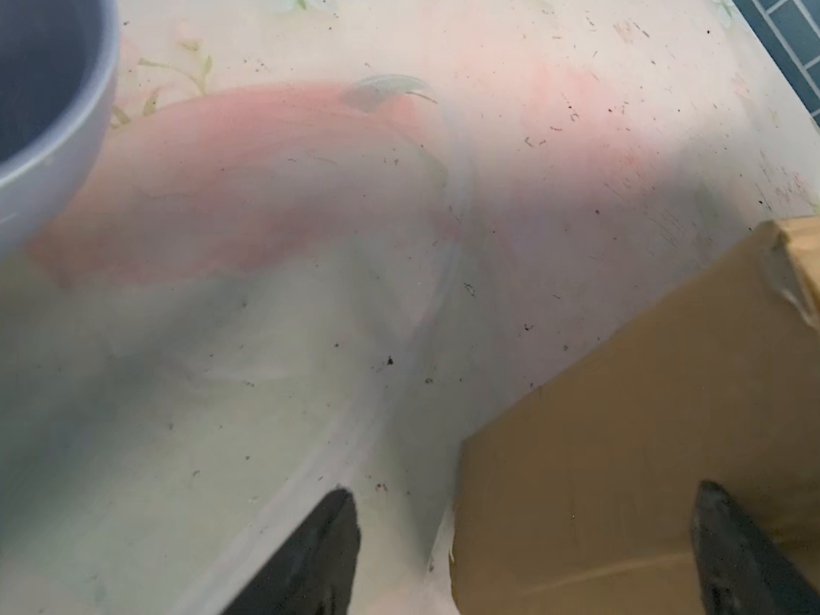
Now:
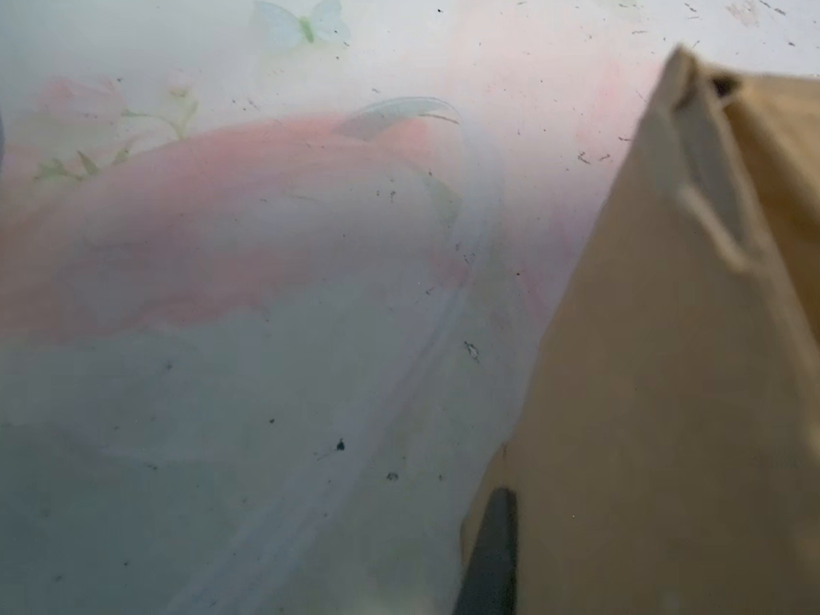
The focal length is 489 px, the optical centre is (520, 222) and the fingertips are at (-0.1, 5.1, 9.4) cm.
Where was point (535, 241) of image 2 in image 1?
[503, 207]
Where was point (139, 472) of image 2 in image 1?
[239, 388]
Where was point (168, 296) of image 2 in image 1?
[228, 243]
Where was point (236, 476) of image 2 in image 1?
[318, 387]
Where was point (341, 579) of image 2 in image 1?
[406, 452]
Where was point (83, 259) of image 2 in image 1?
[141, 207]
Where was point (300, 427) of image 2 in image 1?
[358, 348]
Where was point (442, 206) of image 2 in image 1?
[434, 174]
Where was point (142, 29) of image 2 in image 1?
out of view
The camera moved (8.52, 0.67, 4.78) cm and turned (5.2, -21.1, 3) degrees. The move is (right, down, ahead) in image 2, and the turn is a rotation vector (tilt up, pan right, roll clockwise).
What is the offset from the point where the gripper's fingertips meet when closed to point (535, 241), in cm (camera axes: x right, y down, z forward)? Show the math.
Same point in image 1: (503, 207)
Lens distortion: small
Corrected for the turn = (503, 207) rotated by (-5.2, 21.1, -3) degrees = (690, 248)
Shift in x = 690 - 535 = 155 px
Pixels from centre = 690 - 520 = 170 px
Depth = (focal length * move right - pixels from centre * move ahead) / shift = (489 * 8.52 - 170 * 4.78) / 155 = (4166.28 - 812.6) / 155 = 3353.68 / 155 = 21.6 cm
Right of the camera = (x - centre x) * depth / focal length = (535 - 520) * 21.6 / 489 = 0.7 cm
Down from the camera = (y - centre y) * depth / focal length = (241 - 222) * 21.6 / 489 = 0.8 cm
From the fingertips = (right, down, depth) - fingertips = (0.7, 0.8, 21.6) - (-0.1, 5.1, 9.4) = (0.8, -4.3, 12.2) cm
Would closing now pinch that exact spot? no
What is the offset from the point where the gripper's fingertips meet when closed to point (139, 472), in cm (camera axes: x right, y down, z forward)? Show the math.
Same point in image 1: (239, 388)
Lens distortion: small
Corrected for the turn = (239, 388) rotated by (-5.2, 21.1, -3) degrees = (448, 424)
Shift in x = 448 - 139 = 309 px
Pixels from centre = 448 - 520 = -72 px
Depth = (focal length * move right - pixels from centre * move ahead) / shift = (489 * 8.52 - (-72) * 4.78) / 309 = (4166.28 - (-344.16)) / 309 = 4510.44 / 309 = 14.6 cm
Right of the camera: about -11.4 cm
Down from the camera: about 6.9 cm
From the fingertips = (right, down, depth) - fingertips = (-11.4, 6.9, 14.6) - (-0.1, 5.1, 9.4) = (-11.3, 1.8, 5.2) cm
Would closing now pinch that exact spot? no
